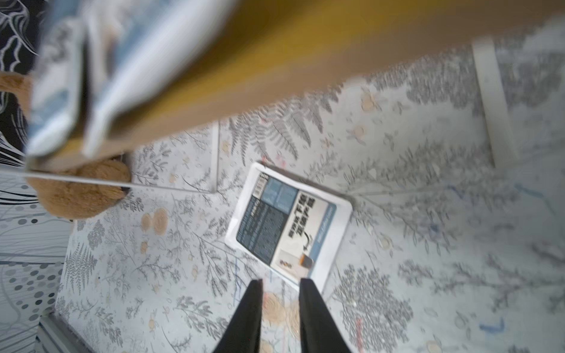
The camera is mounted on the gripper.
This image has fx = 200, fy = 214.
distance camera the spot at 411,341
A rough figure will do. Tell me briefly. Depth: 0.15 m.
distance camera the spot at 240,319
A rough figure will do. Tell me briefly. Depth: 0.07 m.
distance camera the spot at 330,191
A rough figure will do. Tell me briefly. Depth: 0.20 m.
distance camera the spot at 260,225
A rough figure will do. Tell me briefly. Depth: 0.22 m.
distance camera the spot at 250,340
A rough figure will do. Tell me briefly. Depth: 0.06 m.
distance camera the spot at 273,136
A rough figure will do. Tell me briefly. Depth: 0.24 m.
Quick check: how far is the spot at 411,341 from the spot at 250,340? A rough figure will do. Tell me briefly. Roughly 0.16 m in a straight line.
